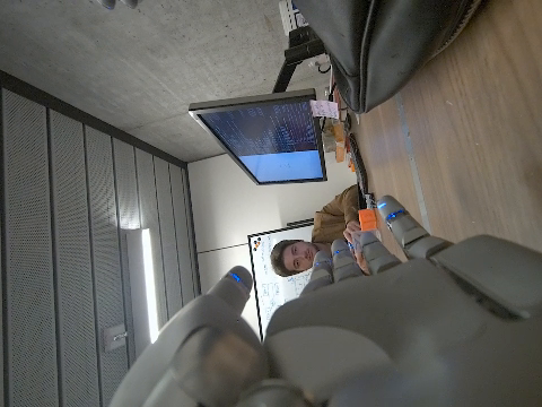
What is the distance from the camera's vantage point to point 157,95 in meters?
1.661

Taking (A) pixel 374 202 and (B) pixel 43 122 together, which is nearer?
(A) pixel 374 202

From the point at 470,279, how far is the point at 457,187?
159 mm

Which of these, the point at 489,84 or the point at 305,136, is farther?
the point at 305,136

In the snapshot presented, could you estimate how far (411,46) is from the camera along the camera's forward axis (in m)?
0.136

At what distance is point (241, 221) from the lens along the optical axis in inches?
95.94

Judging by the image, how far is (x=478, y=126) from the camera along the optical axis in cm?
14.5

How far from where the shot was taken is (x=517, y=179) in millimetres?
119

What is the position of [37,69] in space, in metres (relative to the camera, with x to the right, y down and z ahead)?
(-1.136, -0.602, 1.387)

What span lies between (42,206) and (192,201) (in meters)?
1.275

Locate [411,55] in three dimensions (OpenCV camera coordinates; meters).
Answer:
(0.082, -0.078, 0.141)

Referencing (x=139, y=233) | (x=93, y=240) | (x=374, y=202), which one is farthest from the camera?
(x=139, y=233)

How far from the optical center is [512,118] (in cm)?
11.7

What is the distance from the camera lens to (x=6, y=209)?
49.78 inches

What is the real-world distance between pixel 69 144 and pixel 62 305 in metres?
0.846

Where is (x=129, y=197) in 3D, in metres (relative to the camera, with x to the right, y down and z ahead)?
(-1.014, -0.036, 1.934)

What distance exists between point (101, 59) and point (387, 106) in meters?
1.509

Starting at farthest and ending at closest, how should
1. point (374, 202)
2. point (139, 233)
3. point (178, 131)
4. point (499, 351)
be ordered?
point (178, 131), point (139, 233), point (374, 202), point (499, 351)

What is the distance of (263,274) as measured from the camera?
6.773 feet

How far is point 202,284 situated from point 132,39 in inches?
71.68

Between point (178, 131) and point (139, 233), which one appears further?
point (178, 131)

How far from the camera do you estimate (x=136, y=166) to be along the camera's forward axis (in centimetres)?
205.6

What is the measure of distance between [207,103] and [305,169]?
52.5cm
